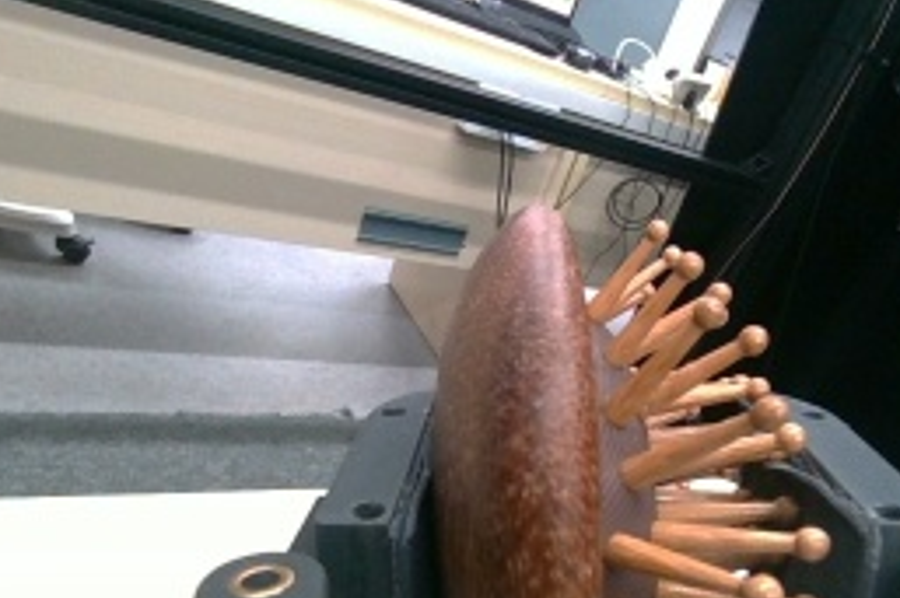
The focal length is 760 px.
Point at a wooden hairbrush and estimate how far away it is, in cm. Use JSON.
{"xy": [583, 575], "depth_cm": 7.1}
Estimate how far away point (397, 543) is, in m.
0.080
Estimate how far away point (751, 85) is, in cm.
120.6
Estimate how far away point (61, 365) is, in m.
1.329
